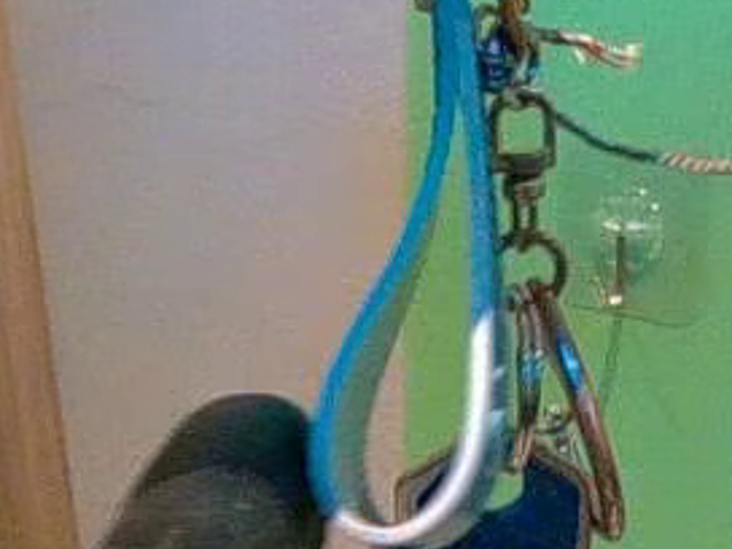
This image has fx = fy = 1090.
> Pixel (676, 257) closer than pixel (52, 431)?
Yes
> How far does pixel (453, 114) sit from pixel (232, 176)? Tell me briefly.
Roughly 16.3 inches in a straight line.
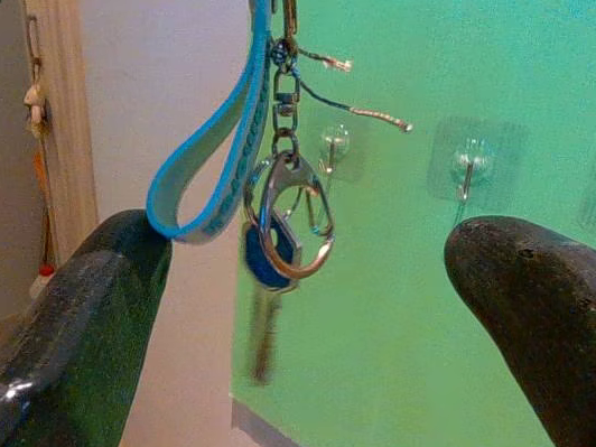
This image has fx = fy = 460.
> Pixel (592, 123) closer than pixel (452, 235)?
No
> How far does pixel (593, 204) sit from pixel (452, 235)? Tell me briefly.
Roughly 8.0 inches in a straight line.
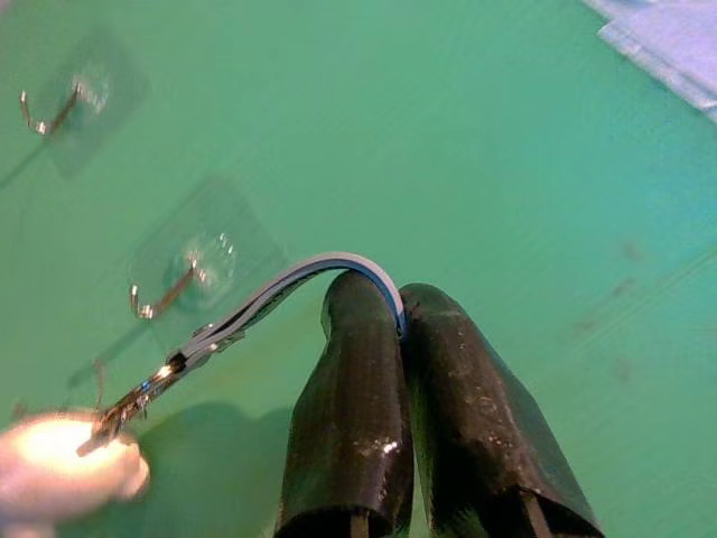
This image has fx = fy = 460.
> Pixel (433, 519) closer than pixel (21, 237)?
Yes
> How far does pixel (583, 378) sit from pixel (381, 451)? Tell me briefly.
Roughly 2.8 inches in a straight line.
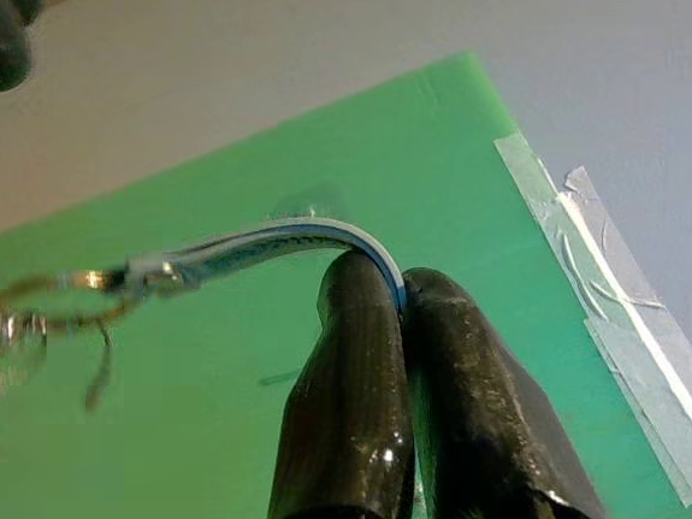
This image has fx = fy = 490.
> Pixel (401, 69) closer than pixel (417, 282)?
No
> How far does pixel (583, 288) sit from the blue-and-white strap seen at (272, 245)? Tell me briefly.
Roughly 10.8 inches in a straight line.
